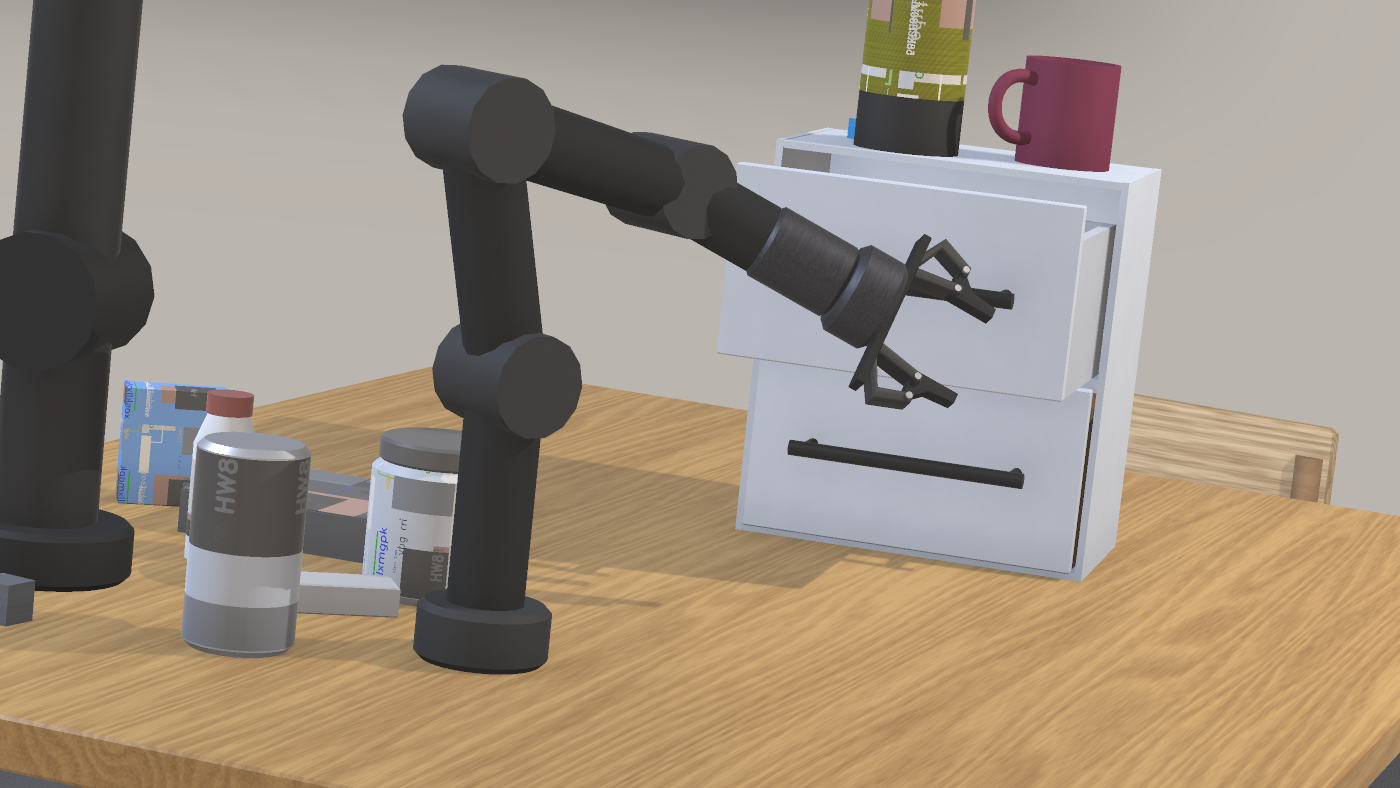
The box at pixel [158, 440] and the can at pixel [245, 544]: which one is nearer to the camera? The can
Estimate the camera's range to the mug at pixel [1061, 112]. 2.63 metres
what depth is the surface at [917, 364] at 2.49 metres
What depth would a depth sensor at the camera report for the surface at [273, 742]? 1.95 metres
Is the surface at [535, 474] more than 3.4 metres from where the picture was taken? No
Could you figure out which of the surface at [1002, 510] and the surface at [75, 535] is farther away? The surface at [1002, 510]
